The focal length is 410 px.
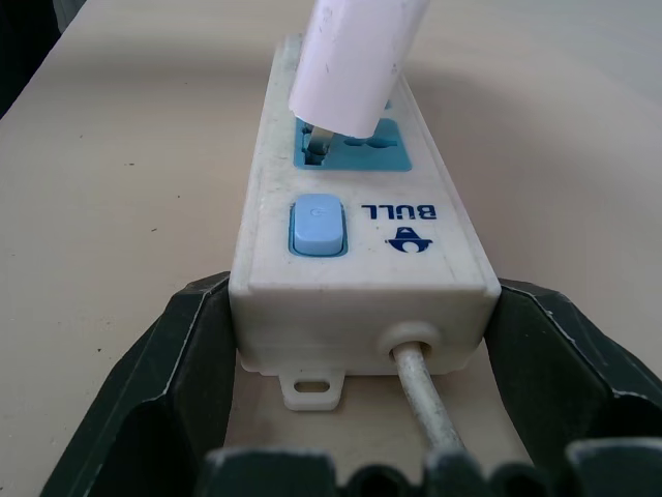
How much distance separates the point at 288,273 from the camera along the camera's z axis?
0.079 m

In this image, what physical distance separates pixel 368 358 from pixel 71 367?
69 millimetres

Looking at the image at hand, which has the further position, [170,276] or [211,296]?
[170,276]

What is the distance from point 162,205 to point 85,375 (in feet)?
0.206

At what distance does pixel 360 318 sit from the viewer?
8.2cm

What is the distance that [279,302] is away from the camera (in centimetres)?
7.9

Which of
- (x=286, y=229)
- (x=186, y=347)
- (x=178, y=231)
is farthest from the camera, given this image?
(x=178, y=231)

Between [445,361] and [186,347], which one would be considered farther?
[445,361]

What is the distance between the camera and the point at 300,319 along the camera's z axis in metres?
0.082

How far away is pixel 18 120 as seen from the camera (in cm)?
16.9

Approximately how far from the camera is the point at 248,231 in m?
0.088

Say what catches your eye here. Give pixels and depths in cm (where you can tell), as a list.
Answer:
- blue socket (357,145)
- single power strip (357,243): 8.6 cm

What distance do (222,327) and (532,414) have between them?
0.195ft

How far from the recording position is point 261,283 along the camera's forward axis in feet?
0.254

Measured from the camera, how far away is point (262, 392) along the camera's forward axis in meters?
0.100

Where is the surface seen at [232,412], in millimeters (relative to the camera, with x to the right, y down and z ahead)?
(-22, 38, 94)

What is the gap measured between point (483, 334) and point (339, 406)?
36mm

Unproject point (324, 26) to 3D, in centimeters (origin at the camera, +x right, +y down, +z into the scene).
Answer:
(0.0, -4.0, 7.2)
